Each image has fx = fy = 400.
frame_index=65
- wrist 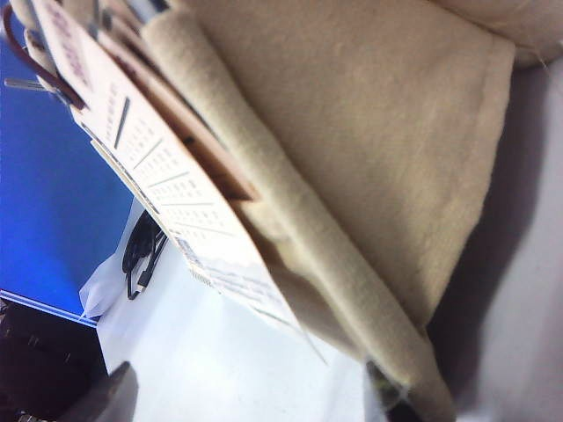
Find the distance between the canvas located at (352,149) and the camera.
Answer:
around 10.0 cm
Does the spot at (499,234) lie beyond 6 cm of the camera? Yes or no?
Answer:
yes
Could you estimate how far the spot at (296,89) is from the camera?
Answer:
around 9.4 cm
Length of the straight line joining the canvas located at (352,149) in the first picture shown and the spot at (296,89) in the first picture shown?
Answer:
around 2.0 cm
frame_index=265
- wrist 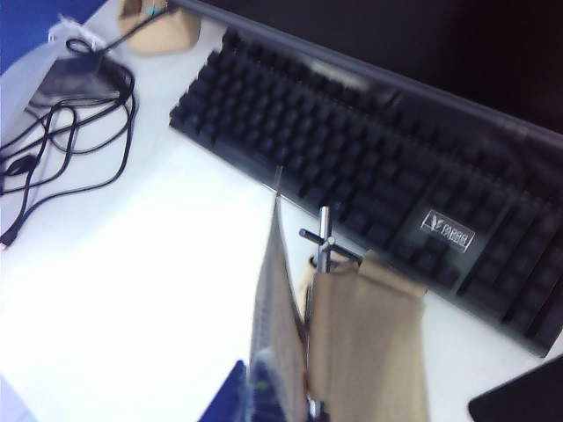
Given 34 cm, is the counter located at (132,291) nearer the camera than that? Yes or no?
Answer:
no
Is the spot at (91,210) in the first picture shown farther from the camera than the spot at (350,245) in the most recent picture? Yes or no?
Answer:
yes
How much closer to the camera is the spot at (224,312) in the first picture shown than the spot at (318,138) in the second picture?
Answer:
14.1 cm
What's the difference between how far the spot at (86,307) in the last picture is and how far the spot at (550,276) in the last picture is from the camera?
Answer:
around 11.5 cm
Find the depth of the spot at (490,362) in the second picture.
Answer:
around 34.6 cm
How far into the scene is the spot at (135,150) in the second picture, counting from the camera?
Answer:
around 48.4 cm
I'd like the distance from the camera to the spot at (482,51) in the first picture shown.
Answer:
around 12.2 cm
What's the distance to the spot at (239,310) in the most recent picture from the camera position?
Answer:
around 40.0 cm
